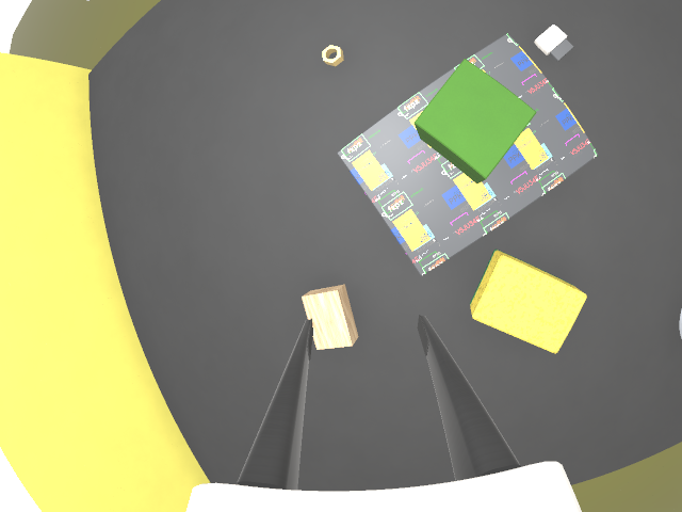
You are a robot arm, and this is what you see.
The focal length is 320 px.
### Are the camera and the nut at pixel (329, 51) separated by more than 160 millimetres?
Yes

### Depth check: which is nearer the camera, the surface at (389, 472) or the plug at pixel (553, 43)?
Of the surface at (389, 472) and the plug at pixel (553, 43), the one in front from the camera's view is the plug at pixel (553, 43).

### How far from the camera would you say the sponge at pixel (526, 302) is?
The sponge at pixel (526, 302) is at a depth of 239 millimetres.

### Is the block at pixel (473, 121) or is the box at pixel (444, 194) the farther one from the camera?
As for the block at pixel (473, 121) and the box at pixel (444, 194), the farther away is the box.

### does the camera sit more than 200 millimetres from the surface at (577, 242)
Yes

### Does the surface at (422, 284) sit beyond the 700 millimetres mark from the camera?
No

